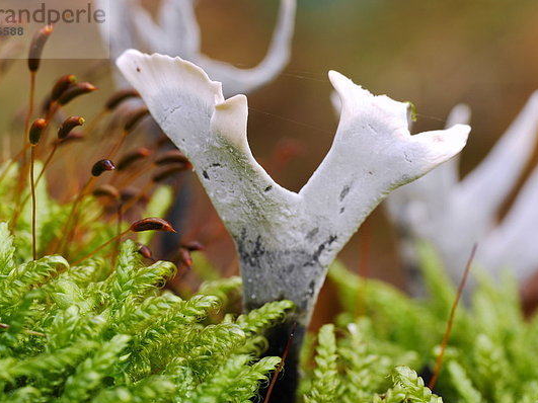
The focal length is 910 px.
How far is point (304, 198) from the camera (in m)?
0.053
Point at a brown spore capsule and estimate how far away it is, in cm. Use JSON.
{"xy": [151, 225], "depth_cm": 5.3}
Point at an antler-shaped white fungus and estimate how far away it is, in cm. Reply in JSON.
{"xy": [272, 209], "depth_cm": 5.3}
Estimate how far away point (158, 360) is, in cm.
5.3
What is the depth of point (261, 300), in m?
0.056
